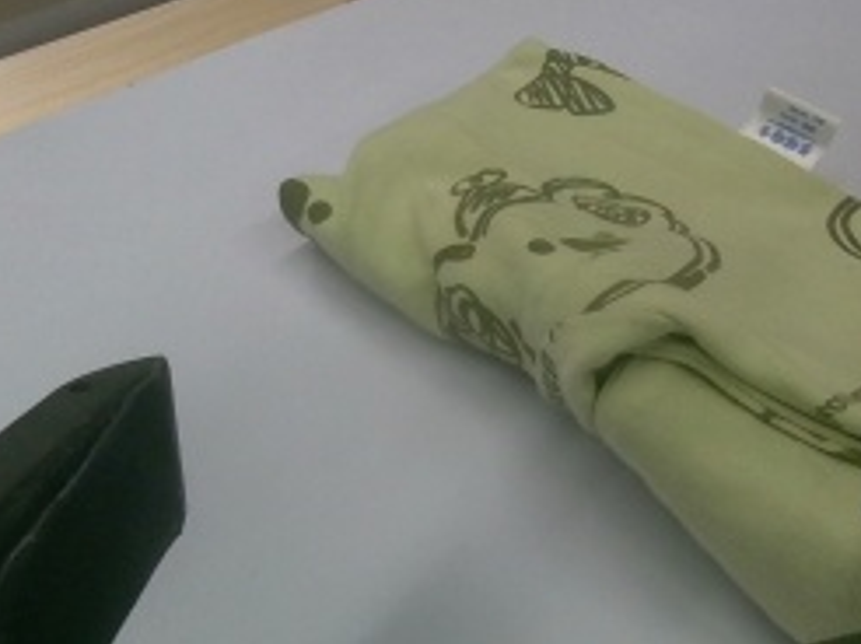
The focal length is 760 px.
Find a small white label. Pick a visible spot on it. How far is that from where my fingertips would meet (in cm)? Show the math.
Where the fingertips would meet: at (509, 389), depth ~ 11.4 cm
Small white label: at (792, 127), depth ~ 23.6 cm
Ahead = object depth - fingertip depth = 23.6 - 11.4 = 12.2 cm
Right of the fingertips ~ 9.9 cm
Down from the fingertips ~ -7.4 cm
Total distance = sqrt(ahead**2 + right**2 + down**2) = sqrt(12.2**2 + 9.9**2 + (-7.4)**2) = 17.4 cm
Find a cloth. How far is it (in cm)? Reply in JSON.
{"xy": [575, 225], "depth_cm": 18.6}
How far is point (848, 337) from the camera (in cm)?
16.9
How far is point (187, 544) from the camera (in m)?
0.163
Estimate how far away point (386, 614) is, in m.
0.153
